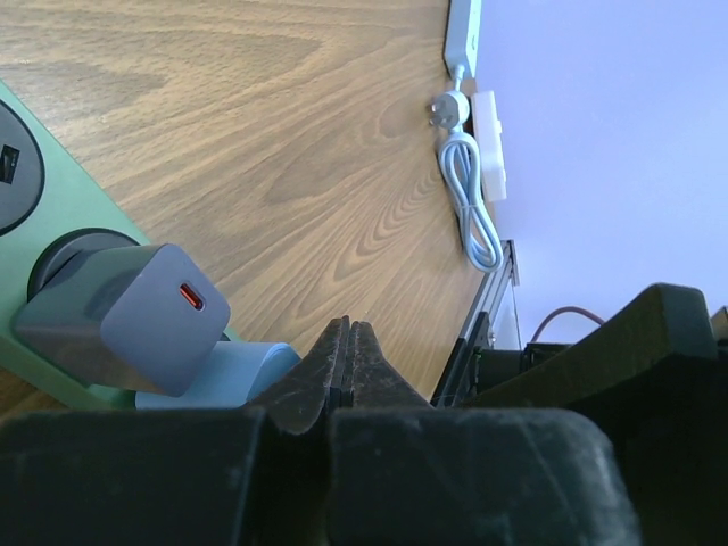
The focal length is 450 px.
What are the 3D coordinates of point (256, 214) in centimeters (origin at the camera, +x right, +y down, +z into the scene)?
(-5.6, -3.3, 22.4)

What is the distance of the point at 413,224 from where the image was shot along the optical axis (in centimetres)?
41.1

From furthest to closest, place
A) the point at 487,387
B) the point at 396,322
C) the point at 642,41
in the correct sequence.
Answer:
the point at 642,41 → the point at 487,387 → the point at 396,322

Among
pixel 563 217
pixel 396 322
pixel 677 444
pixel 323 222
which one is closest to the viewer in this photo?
pixel 677 444

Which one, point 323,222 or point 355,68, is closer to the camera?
point 323,222

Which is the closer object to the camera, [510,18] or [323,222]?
[323,222]

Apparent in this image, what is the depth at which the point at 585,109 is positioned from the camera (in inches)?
25.13

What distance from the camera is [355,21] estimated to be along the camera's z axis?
32.2 centimetres

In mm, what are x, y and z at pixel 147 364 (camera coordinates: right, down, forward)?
(-52, 20, 105)

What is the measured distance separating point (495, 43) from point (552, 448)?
0.72 metres

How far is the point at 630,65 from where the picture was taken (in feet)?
1.94

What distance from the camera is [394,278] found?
0.37 meters

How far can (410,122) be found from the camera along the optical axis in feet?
1.35

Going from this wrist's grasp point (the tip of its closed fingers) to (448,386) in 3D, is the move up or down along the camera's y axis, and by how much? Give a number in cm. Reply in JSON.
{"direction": "down", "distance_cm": 10.0}

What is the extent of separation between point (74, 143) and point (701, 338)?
0.605ft

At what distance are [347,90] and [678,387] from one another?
0.28 metres

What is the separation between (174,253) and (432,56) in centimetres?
45.1

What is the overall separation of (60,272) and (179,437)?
10.4 cm

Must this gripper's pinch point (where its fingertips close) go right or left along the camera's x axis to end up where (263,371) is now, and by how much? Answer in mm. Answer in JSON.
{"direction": "left", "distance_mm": 23}

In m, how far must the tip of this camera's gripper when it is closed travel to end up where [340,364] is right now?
0.05

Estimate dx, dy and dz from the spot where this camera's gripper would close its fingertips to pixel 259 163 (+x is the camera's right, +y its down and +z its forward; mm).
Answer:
(-49, -76, 77)

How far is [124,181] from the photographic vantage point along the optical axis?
0.531 ft

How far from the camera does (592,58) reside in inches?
23.81

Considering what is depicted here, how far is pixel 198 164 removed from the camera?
0.19 meters

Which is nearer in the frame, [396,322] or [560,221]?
[396,322]

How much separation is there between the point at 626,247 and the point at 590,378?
71.4 centimetres

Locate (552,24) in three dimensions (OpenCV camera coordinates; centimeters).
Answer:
(25.3, -34.9, 60.2)
